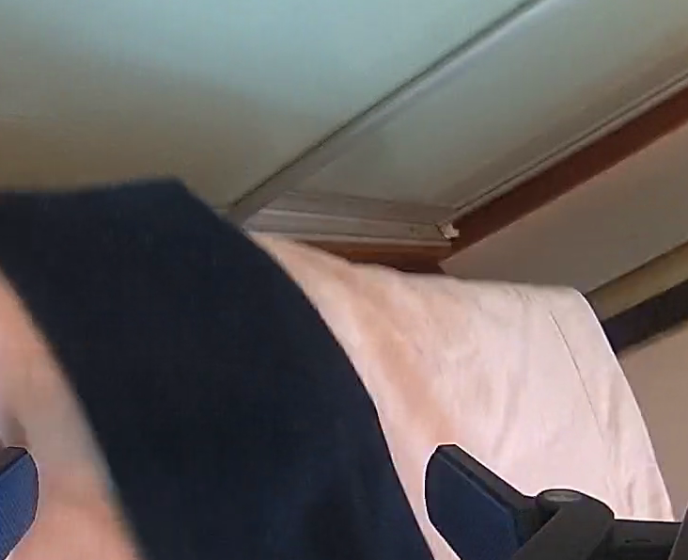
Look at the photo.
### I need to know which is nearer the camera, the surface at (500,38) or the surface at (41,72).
the surface at (41,72)

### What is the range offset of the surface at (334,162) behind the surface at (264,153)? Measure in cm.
~11.3 centimetres

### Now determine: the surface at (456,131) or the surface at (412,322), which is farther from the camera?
the surface at (456,131)

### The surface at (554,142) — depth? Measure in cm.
~123.9 centimetres

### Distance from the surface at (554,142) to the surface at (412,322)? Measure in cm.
~104.2 centimetres

